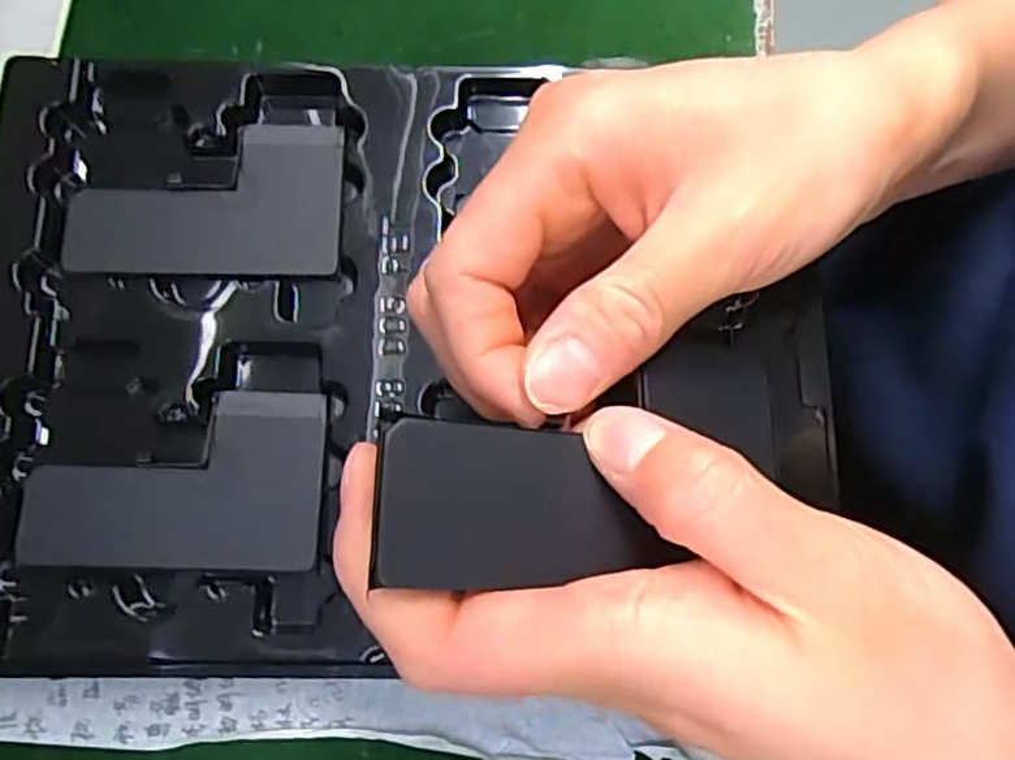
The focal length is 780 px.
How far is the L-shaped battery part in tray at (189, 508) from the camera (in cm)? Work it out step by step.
Edge pixels: (25, 483), (322, 489)
True size ≈ 9.7 cm
Size in pixels = sqrt((322 - 25)^2 + (489 - 483)^2) = 297 px
Depth = focal length * true size / size in pixels = 780 * 9.7 / 297 = 25.5 cm
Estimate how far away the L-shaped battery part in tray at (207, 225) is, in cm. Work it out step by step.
Edge pixels: (69, 200), (341, 200)
True size ≈ 9.6 cm
Size in pixels = 341 - 69 = 272 px
Depth = focal length * true size / size in pixels = 780 * 9.6 / 272 = 27.5 cm
